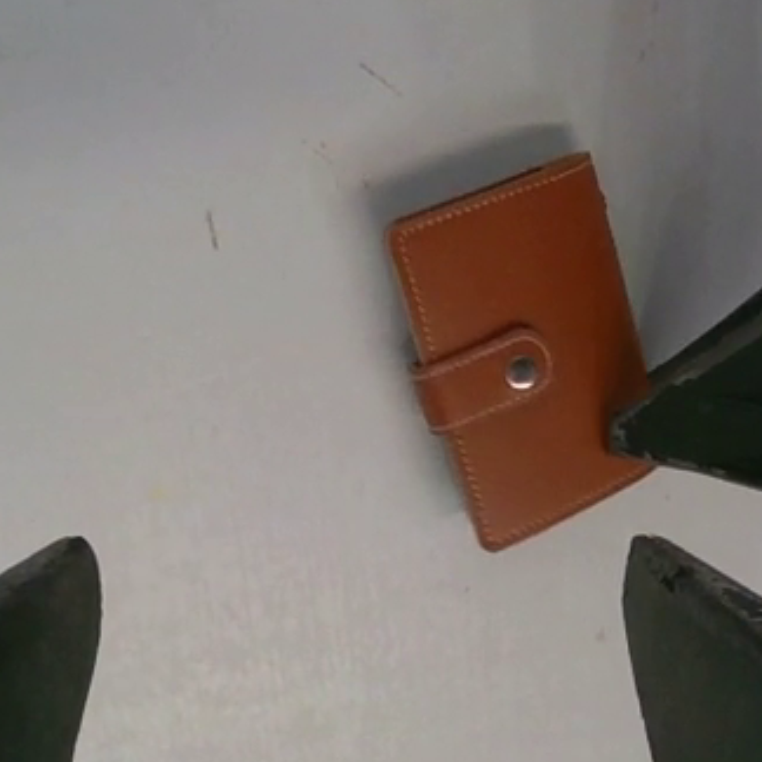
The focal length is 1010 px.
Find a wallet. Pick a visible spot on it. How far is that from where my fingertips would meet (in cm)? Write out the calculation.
Where the fingertips would meet: at (358, 562), depth ≈ 14.9 cm
Wallet: at (527, 372), depth ≈ 30.7 cm
Forward = object depth − fingertip depth = 30.7 − 14.9 = 15.8 cm
Right of the fingertips ≈ 5.0 cm
Down from the fingertips ≈ -3.9 cm
Total distance = √(forward² + right² + down²) = √(15.8² + 5.0² + (-3.9)²) = 17.0 cm
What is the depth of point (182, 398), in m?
0.284
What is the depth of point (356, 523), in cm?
31.3
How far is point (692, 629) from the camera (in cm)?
11.7
